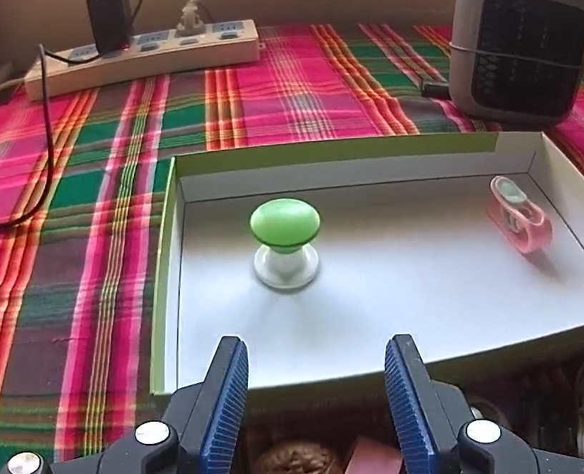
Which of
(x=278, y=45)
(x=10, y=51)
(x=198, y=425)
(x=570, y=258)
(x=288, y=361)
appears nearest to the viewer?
(x=198, y=425)

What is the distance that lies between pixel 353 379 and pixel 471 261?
11.7 cm

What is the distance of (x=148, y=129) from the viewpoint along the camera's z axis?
333mm

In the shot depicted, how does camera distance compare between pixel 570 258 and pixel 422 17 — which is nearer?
pixel 570 258

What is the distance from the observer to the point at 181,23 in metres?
0.43

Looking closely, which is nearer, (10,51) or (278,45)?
(278,45)

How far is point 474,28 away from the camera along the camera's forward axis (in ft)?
0.93

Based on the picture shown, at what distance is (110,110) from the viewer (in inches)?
14.43

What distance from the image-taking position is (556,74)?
0.951 ft

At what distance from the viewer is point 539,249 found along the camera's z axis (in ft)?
0.75

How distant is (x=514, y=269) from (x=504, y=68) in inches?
6.81

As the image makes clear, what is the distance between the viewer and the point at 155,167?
0.29 metres

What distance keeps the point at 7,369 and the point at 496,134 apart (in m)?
0.31

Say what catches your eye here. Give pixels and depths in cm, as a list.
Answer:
- grey fan heater [518, 49]: 28.6 cm
- power strip [143, 59]: 39.9 cm
- shallow white tray [421, 300]: 20.9 cm

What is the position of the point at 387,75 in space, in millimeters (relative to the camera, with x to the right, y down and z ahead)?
(91, -157, 401)

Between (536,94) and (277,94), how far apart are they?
0.22m

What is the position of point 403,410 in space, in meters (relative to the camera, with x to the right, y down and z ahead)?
(0.025, 0.039, 0.091)

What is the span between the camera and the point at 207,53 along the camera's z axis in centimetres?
40.8
